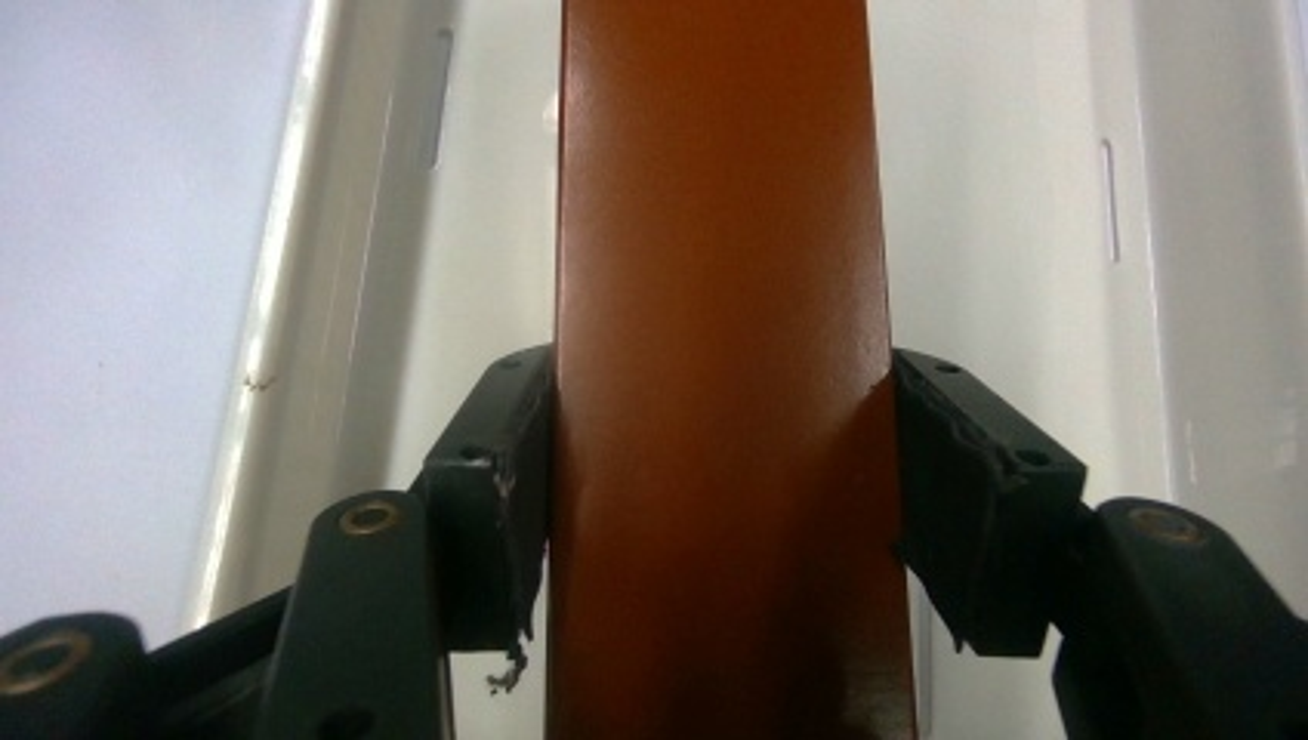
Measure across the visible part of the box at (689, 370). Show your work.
True size ≈ 4.2 cm
Edges: (559, 370), (889, 370)
Size in the image = 889 - 559 = 330 px
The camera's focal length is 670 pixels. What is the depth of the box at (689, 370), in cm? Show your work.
Depth = focal length × true size / size in the image = 670 × 4.2 / 330 = 8.5 cm
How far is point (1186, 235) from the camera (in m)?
0.163
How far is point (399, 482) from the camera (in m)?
0.138
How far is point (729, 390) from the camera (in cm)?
8.3
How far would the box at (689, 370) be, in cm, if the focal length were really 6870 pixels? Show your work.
Depth = focal length × true size / size in the image = 6870 × 4.2 / 330 = 87.4 cm
